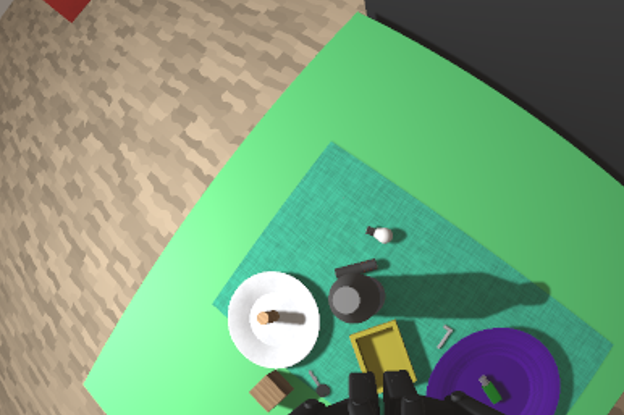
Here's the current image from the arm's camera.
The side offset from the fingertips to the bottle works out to one centimetre to the left.
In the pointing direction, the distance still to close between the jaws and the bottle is twenty-eight centimetres.
